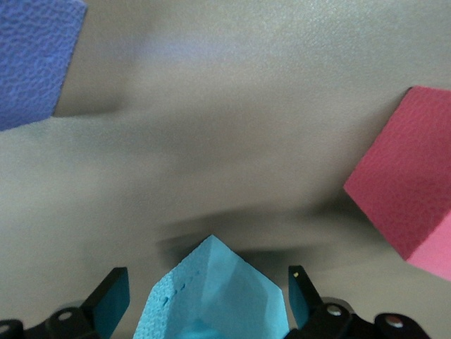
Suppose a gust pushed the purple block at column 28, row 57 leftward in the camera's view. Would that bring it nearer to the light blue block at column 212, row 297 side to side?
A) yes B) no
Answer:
B
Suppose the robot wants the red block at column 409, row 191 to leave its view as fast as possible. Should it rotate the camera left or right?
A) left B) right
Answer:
A
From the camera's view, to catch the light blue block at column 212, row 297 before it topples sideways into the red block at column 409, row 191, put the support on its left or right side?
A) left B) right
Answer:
B
